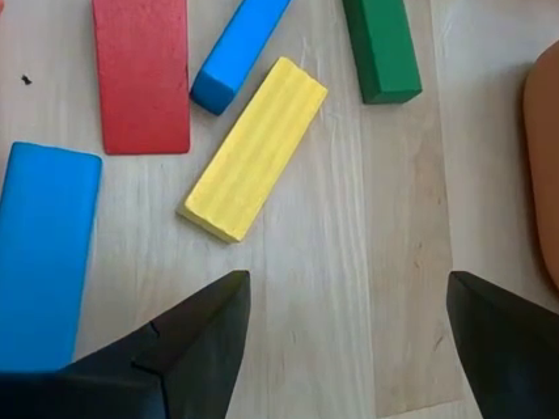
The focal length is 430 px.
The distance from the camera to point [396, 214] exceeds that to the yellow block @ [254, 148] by 3 cm.
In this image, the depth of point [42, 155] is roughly 13 cm.
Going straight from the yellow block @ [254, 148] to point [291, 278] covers 5 cm.
